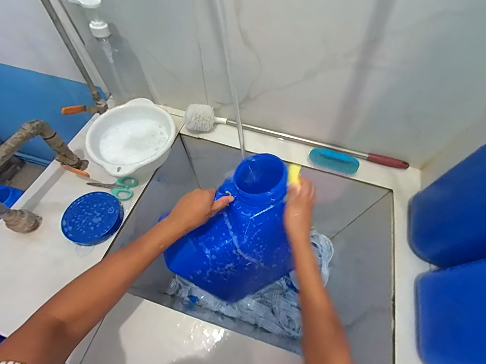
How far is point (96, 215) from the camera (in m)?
0.521
